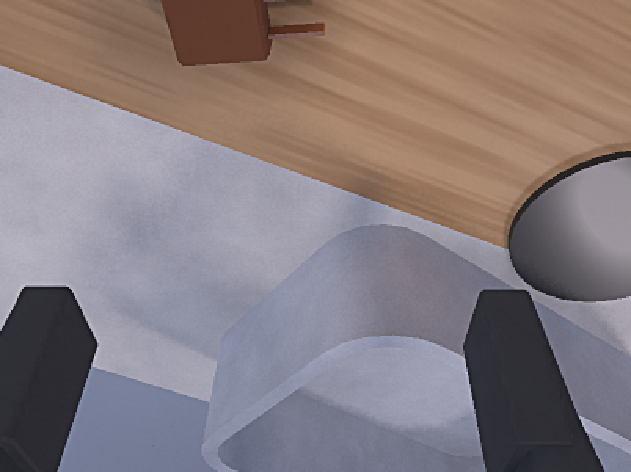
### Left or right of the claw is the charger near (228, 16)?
Should be left.

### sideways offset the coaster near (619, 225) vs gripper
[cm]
Close to 13.4 centimetres to the right.

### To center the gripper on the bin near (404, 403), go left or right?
Right, I think.

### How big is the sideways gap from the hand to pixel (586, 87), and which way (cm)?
10.3 centimetres to the right.

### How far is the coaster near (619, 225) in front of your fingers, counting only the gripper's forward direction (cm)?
9.5 centimetres ahead.

